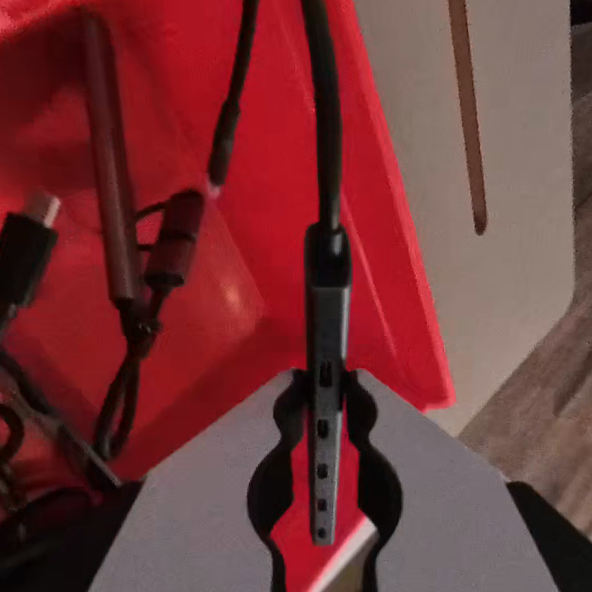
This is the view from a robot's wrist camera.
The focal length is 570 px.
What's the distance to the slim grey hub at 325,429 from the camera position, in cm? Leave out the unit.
14
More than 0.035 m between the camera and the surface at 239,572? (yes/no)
yes
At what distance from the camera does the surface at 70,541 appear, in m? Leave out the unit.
0.08
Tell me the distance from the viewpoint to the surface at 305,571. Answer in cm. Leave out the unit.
21
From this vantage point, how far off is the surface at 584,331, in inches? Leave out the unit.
100
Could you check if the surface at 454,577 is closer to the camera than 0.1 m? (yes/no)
yes
